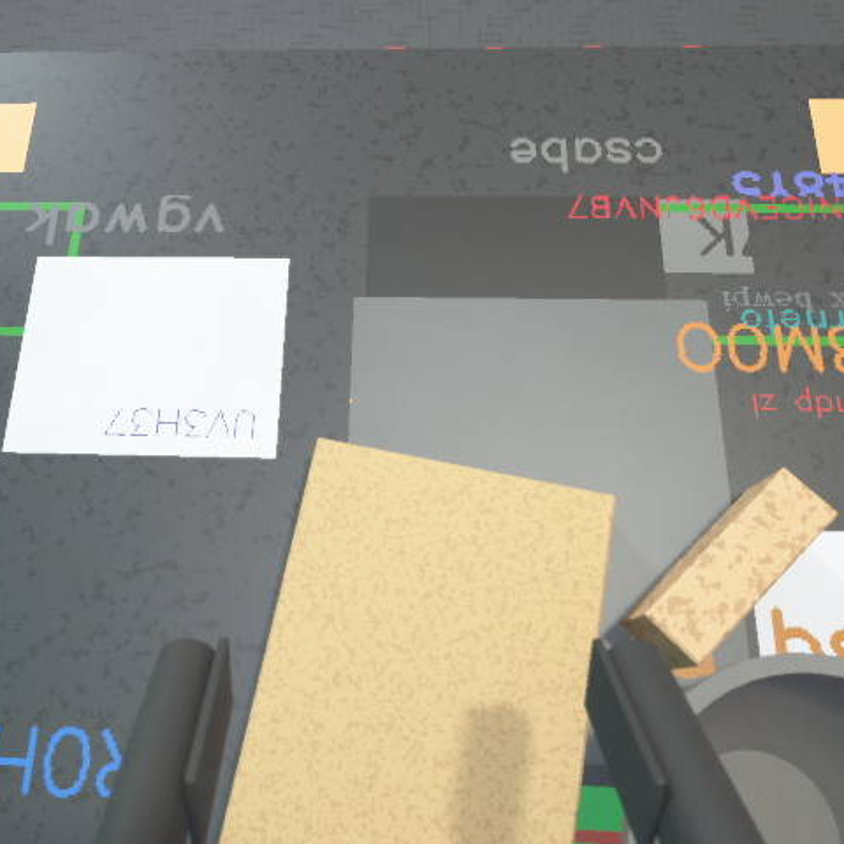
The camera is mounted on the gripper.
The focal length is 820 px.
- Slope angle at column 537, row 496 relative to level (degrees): 0
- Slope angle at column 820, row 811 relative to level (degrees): 1
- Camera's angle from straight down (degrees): 19
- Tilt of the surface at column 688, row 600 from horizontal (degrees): 0
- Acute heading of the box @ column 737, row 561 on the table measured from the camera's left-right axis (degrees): 45
